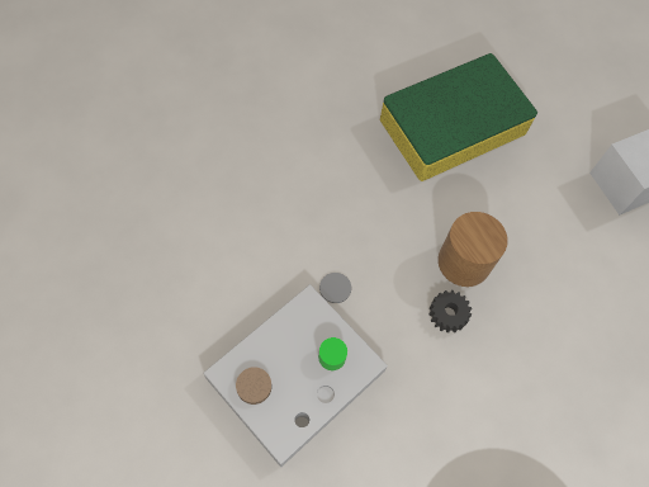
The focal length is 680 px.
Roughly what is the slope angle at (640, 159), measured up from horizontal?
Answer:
0°
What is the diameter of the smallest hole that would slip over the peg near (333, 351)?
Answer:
0.021 m
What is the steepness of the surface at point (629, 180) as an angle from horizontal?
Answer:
89°
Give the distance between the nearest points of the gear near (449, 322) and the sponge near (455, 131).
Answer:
0.105 m
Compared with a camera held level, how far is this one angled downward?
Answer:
65°
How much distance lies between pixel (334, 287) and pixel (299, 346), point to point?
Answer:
0.062 m
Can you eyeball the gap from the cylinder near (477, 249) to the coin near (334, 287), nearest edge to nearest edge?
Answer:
0.074 m
